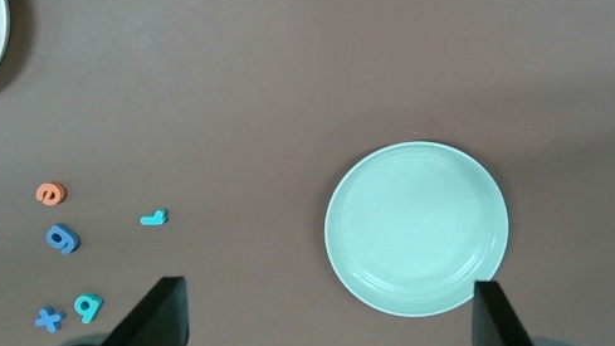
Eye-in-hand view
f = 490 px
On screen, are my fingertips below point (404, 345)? no
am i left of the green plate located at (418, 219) yes
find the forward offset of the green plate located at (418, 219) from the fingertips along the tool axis roughly 368 millimeters
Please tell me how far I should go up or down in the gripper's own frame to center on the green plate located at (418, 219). down: 101 millimeters
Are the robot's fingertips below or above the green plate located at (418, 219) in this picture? below
